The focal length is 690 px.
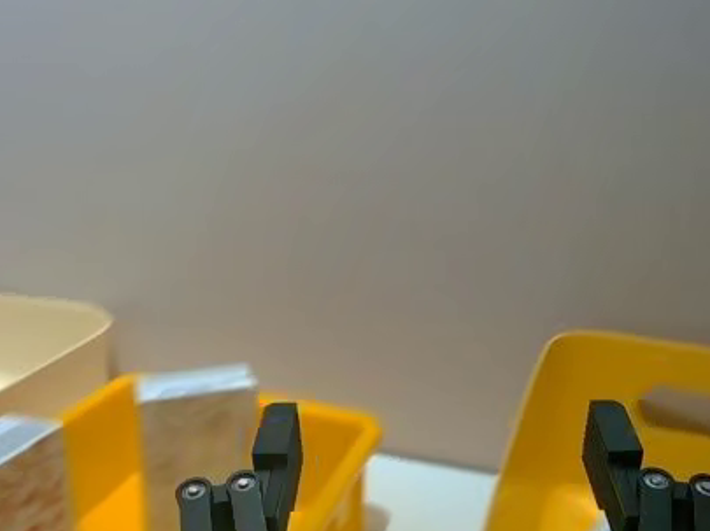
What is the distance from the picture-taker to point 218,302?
0.527 meters

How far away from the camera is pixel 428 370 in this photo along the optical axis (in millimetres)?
487

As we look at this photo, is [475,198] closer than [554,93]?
No

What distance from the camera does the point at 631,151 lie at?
0.413 metres

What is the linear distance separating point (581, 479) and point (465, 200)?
0.204 meters

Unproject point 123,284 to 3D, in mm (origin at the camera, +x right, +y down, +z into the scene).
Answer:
(-180, 15, 550)

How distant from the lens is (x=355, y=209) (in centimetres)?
47.5

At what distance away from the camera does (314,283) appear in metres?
0.498

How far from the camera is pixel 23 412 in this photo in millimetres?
435

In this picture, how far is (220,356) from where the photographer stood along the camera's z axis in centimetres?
53.9

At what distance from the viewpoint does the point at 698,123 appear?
397 millimetres

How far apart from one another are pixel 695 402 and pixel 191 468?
1.044 ft

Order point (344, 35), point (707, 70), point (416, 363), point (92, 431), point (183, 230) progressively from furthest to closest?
point (183, 230) > point (416, 363) > point (344, 35) > point (92, 431) > point (707, 70)

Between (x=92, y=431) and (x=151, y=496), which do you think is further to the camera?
(x=92, y=431)

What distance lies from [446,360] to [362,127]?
170 millimetres

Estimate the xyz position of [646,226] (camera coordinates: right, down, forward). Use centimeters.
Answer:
(18.2, -2.4, 42.0)

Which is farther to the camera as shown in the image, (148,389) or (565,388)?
(565,388)

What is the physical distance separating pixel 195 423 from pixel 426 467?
0.658ft

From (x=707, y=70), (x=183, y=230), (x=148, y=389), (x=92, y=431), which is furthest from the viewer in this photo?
(x=183, y=230)

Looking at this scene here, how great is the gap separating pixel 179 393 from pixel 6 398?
0.130 metres

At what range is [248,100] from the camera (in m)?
0.480

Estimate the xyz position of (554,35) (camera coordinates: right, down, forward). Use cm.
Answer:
(12.1, -13.8, 41.1)

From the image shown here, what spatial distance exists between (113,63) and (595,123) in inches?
13.20
